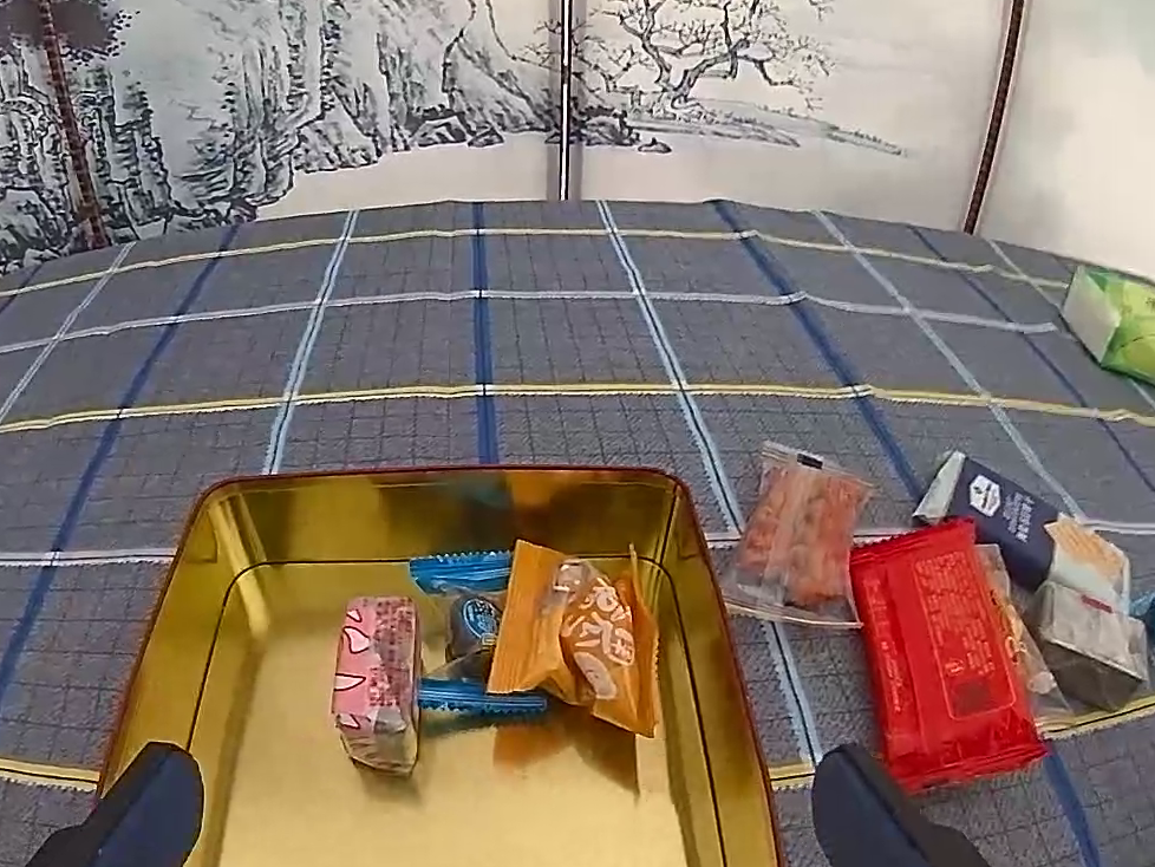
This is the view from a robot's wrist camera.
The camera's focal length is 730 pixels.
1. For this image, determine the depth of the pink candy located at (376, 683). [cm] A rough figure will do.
21 centimeters.
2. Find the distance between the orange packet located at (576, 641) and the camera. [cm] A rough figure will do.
22 centimeters.
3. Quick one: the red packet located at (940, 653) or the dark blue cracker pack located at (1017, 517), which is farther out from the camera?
The dark blue cracker pack.
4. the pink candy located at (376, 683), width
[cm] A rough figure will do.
3 centimeters.
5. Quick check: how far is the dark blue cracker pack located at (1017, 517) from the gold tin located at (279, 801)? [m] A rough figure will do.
0.34 meters.
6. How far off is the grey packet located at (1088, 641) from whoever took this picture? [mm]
223 millimeters.
